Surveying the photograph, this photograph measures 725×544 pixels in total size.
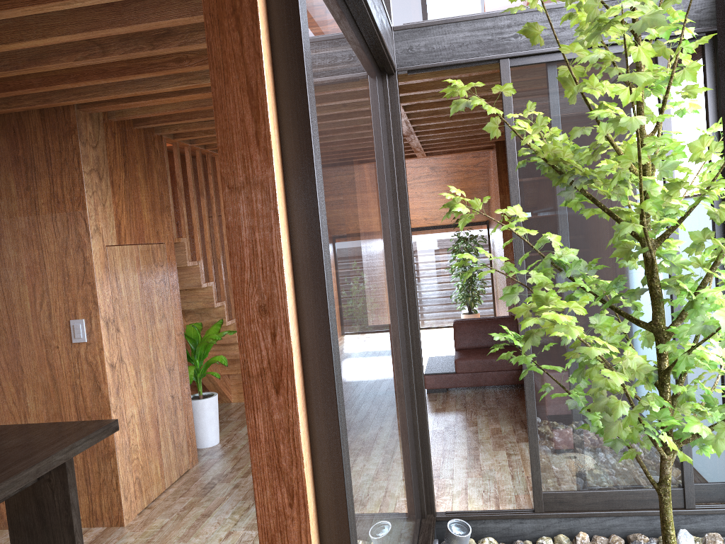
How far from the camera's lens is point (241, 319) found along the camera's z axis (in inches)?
44.4

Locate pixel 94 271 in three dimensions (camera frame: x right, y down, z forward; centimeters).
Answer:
(-151, -2, 340)

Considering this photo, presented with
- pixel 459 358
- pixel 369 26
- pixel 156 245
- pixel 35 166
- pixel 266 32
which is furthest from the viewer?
pixel 459 358

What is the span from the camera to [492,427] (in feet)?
15.2

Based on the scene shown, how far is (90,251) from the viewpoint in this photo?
11.1 feet

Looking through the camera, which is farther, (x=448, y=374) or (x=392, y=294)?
(x=448, y=374)

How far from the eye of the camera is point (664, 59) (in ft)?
9.65

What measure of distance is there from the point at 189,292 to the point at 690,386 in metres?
3.84

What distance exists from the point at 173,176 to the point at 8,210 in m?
2.93

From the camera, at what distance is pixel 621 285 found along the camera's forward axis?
220cm

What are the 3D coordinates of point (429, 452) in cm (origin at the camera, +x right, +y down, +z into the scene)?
(29, 91, 323)

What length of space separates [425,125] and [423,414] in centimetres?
266

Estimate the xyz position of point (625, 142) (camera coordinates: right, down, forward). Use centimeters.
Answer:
(105, -55, 260)

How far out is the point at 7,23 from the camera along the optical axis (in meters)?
2.29

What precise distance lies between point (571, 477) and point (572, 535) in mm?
296

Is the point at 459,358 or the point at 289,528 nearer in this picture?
the point at 289,528

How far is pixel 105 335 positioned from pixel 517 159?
2.38 m

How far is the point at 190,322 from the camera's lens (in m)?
5.22

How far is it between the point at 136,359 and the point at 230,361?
6.95ft

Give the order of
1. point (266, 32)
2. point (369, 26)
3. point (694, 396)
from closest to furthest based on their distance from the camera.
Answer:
point (266, 32)
point (694, 396)
point (369, 26)

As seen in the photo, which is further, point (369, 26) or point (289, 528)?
point (369, 26)

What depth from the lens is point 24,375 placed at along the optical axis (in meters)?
3.50

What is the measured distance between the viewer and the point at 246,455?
451cm
